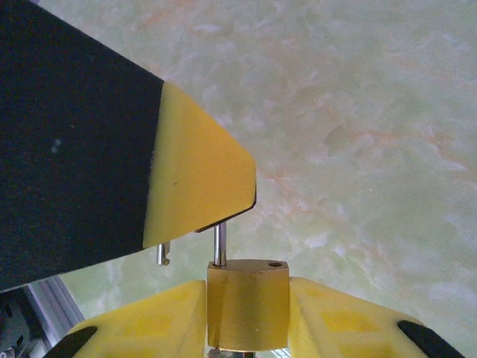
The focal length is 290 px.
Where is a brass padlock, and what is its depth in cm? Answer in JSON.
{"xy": [247, 302], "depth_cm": 8.1}
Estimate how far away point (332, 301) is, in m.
0.072
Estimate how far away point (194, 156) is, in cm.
6.7
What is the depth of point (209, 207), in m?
0.072
